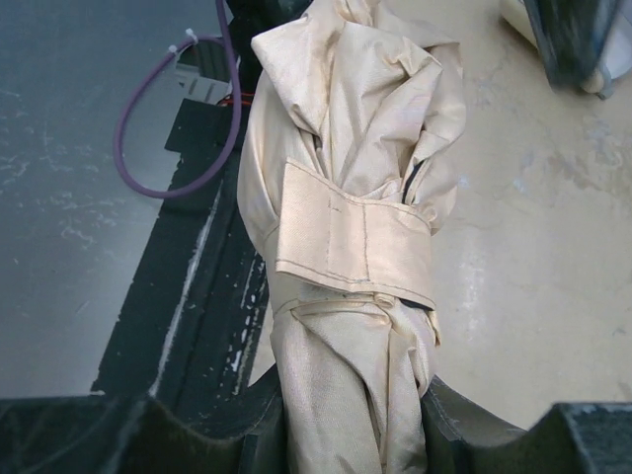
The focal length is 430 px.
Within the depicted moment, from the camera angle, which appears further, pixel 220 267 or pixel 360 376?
pixel 220 267

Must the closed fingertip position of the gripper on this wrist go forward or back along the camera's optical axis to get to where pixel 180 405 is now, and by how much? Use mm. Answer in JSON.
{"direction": "forward", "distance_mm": 226}

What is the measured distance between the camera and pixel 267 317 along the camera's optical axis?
1.334ft

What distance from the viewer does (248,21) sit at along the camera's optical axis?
1.262ft

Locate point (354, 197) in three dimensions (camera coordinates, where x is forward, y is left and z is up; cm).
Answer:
(11.7, -1.1, 1.1)

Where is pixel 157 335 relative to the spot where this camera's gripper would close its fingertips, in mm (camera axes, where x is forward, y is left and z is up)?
(243, 151, -48)

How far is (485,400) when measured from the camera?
15.31 inches

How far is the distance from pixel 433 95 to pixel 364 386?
0.086m

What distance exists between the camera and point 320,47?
0.430ft

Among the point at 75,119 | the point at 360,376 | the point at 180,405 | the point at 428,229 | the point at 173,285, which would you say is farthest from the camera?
the point at 75,119

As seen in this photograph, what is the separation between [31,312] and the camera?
1.279 ft

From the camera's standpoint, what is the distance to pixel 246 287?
0.412 m

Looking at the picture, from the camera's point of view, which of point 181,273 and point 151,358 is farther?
point 181,273

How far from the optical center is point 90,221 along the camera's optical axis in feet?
1.384

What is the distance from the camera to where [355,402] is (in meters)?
0.094

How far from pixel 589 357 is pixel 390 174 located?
411mm

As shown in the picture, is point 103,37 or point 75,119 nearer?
point 75,119

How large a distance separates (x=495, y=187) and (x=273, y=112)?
407 mm

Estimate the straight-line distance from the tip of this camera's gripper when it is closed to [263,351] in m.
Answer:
0.265

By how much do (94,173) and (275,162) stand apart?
374 millimetres

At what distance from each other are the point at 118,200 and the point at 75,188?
42 millimetres

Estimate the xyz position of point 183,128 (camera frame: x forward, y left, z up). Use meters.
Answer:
(0.465, 0.137, 0.113)

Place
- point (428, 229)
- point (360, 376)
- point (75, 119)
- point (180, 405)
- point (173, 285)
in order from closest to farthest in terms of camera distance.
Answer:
point (360, 376) < point (428, 229) < point (180, 405) < point (173, 285) < point (75, 119)

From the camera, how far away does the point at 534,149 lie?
497 millimetres

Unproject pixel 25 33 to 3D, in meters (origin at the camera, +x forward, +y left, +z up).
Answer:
(0.495, 0.310, 0.219)

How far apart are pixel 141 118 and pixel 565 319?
0.490m

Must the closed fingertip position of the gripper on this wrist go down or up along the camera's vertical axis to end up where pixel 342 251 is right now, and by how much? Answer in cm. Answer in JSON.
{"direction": "up", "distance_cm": 3.4}
